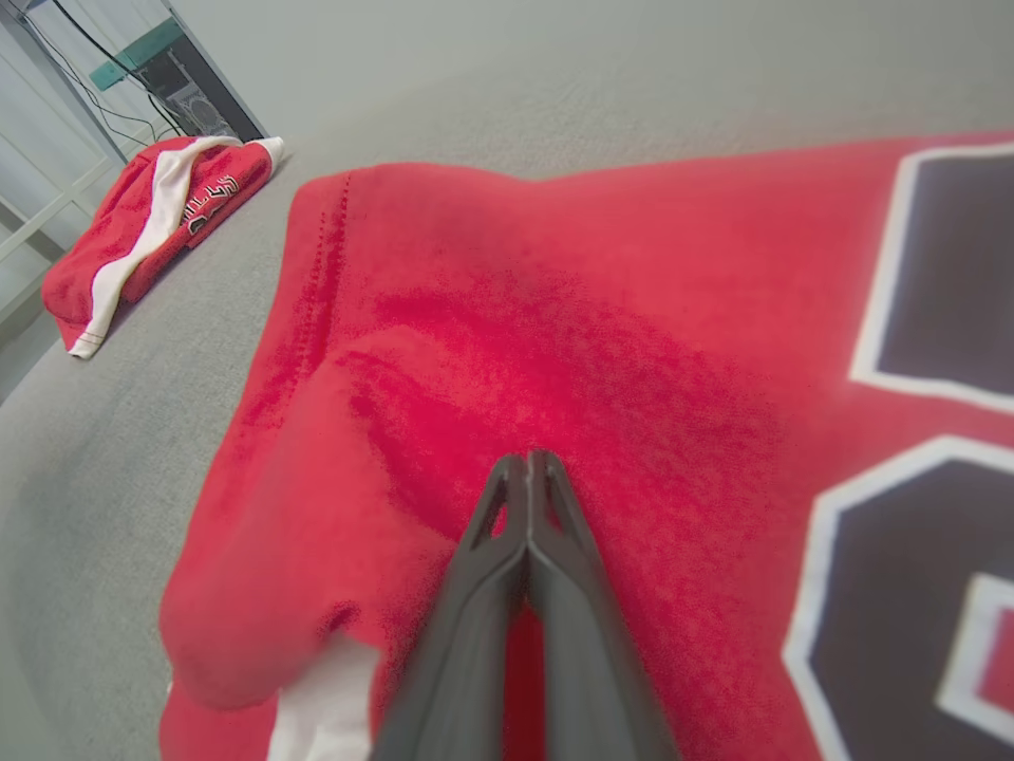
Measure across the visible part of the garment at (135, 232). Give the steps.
True size: about 18.8 cm
Edge pixels: (54, 315), (231, 137)
Size in the image = sqrt((231 - 54)^2 + (315 - 137)^2) = 251 px
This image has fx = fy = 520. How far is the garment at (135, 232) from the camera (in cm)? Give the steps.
Distance from the camera = focal length * true size / size in the image = 520 * 18.8 / 251 = 38.9 cm
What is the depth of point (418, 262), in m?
0.127
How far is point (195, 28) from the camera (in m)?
0.901
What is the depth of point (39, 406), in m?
0.325
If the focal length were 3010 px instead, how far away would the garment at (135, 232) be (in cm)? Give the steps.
Distance from the camera = focal length * true size / size in the image = 3010 * 18.8 / 251 = 225.5 cm
